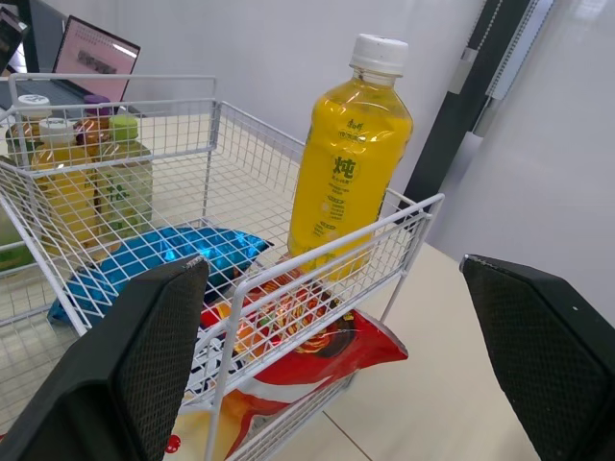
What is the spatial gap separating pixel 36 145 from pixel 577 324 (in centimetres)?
41.8

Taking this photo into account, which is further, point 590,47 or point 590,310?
point 590,47

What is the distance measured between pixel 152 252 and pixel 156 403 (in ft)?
0.826

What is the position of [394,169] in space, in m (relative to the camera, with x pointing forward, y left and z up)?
(0.230, -0.052, 0.038)

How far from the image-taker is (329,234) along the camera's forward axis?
234mm

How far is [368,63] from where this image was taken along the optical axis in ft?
0.648

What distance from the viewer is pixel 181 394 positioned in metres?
0.081

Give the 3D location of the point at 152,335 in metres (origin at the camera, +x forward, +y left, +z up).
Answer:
(0.066, 0.028, -0.018)

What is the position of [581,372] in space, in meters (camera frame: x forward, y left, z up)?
(0.061, -0.045, -0.023)

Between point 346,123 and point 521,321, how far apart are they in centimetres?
15.3

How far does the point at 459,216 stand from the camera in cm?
74.4

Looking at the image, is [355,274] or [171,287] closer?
[171,287]

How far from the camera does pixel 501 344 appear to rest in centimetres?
8.4

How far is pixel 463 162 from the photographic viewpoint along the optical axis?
2.331 feet

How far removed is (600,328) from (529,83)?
679 mm

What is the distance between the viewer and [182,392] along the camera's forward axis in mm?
82

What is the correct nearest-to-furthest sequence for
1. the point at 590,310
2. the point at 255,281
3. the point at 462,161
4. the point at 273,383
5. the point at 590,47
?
1. the point at 590,310
2. the point at 255,281
3. the point at 273,383
4. the point at 590,47
5. the point at 462,161

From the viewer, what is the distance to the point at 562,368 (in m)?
0.065

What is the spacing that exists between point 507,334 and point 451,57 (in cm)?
70.9

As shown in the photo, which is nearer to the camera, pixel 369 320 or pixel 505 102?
pixel 369 320

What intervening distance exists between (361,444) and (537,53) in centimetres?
62.3

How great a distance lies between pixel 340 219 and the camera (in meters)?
0.227

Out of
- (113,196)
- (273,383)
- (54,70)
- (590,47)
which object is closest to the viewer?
(273,383)
